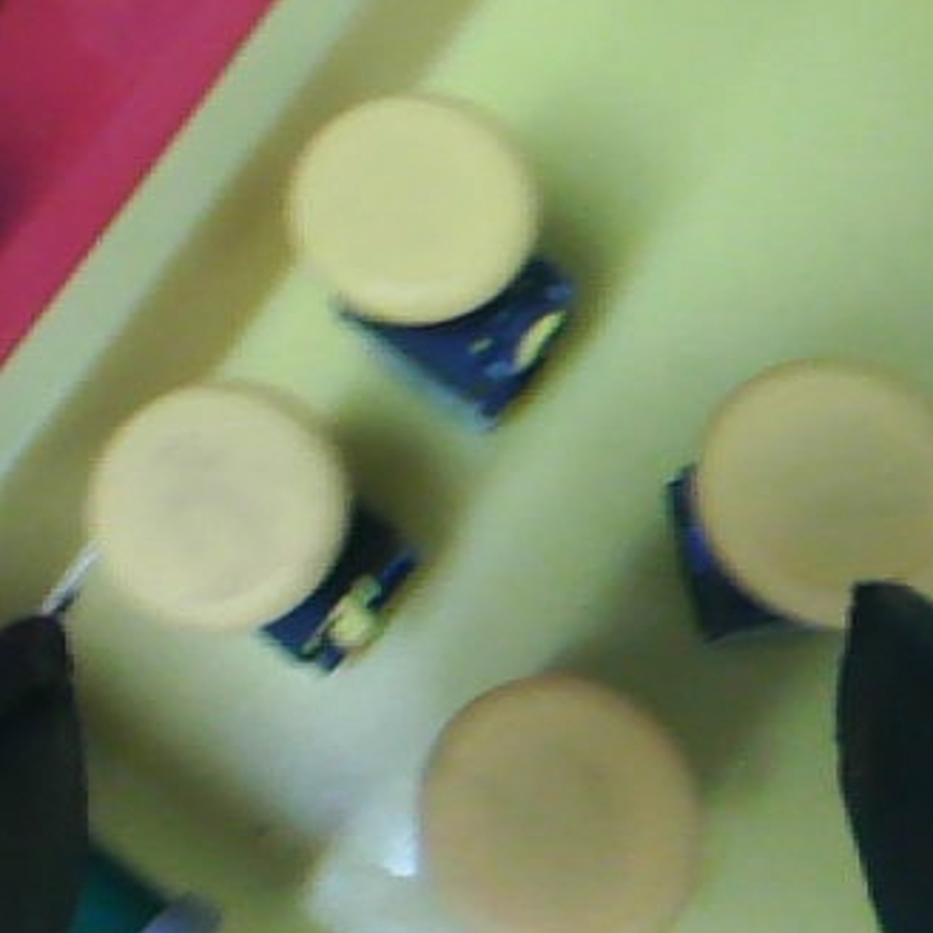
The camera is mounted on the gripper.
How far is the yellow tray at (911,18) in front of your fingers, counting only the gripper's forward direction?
201 millimetres in the pointing direction.
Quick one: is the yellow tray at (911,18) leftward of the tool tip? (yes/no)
no
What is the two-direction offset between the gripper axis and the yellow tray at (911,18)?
Shift 93 millimetres right and 28 millimetres up.
